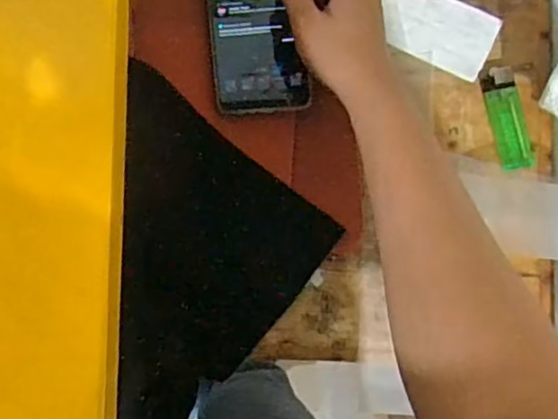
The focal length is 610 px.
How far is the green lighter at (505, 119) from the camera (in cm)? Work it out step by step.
Edge pixels: (492, 66), (520, 171)
Physical span: about 8.6 cm
Span in pixels = sqrt((520 - 492)^2 + (171 - 66)^2) = 109 px
Distance from the camera = focal length * physical span / span in pixels = 610 * 8.6 / 109 = 48.1 cm
